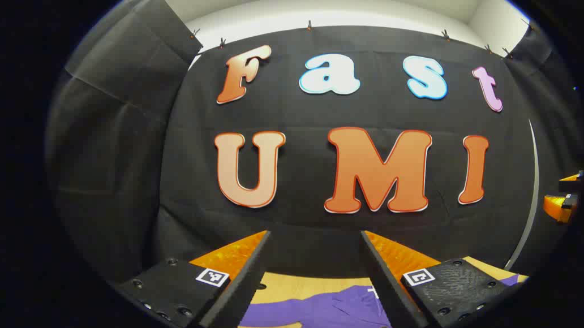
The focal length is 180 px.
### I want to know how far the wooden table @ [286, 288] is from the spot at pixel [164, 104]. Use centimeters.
109.3

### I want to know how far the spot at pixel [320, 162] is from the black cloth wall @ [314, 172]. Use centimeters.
4.5

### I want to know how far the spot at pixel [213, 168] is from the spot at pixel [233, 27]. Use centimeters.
99.3

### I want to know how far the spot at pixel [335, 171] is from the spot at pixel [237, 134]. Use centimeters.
41.2

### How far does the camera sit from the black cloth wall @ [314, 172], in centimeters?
63.7

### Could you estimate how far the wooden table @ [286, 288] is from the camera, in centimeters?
56.2

